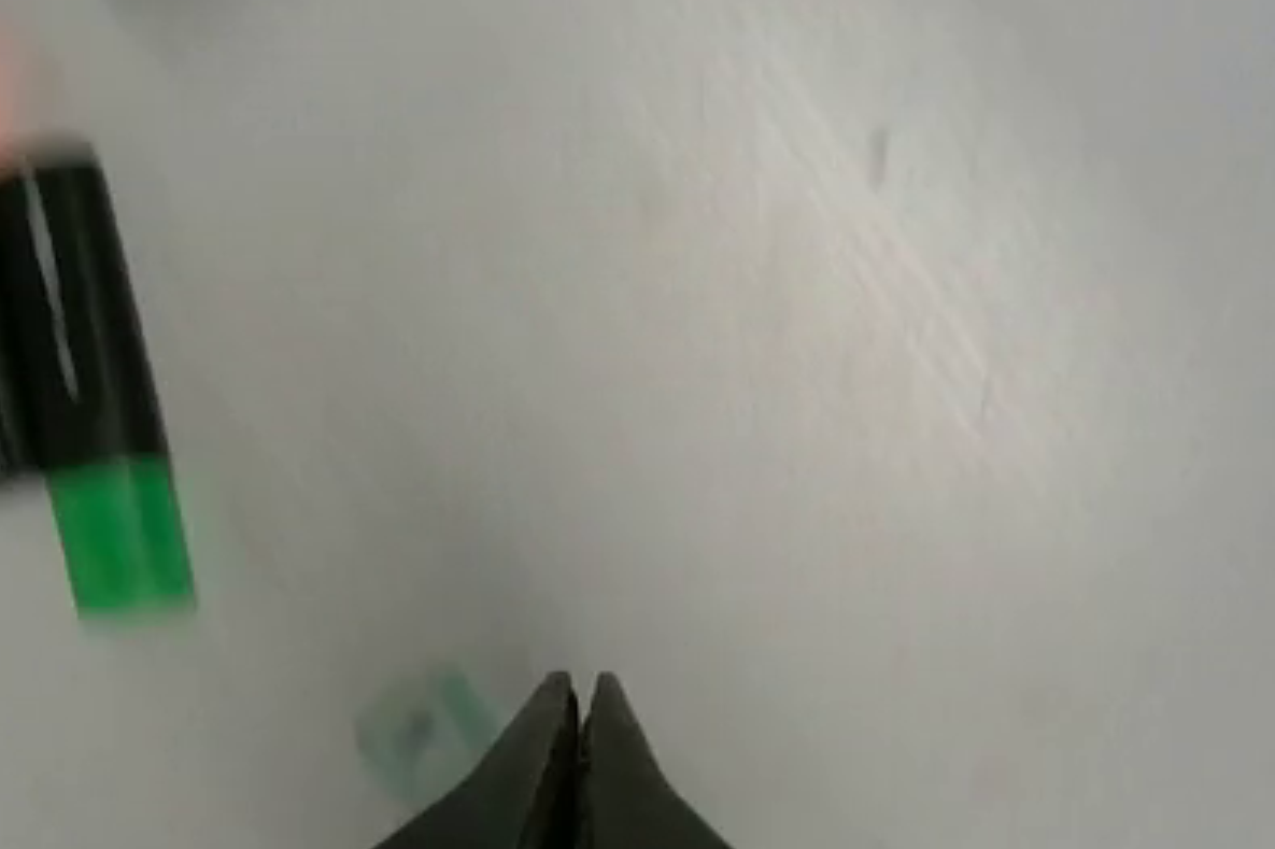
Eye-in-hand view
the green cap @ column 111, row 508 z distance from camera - 28.0cm
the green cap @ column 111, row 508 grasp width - 2.6cm
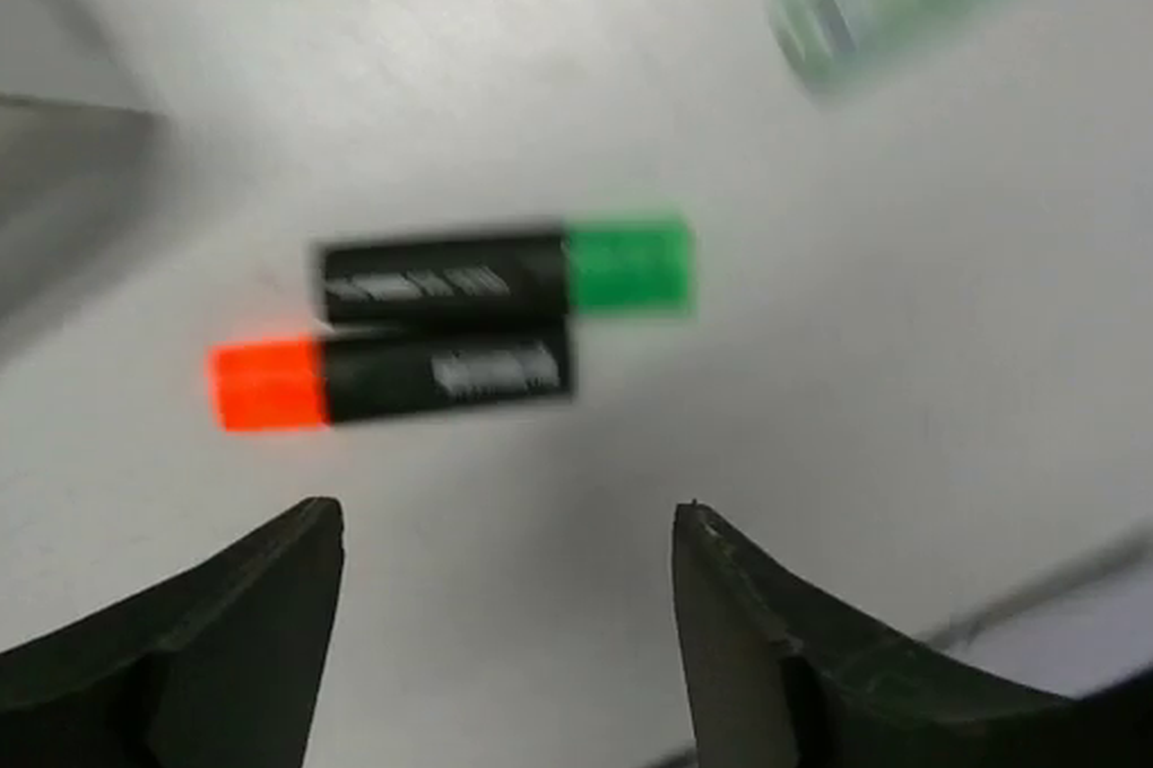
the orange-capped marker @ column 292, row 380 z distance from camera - 25.4cm
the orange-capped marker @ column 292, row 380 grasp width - 2.2cm
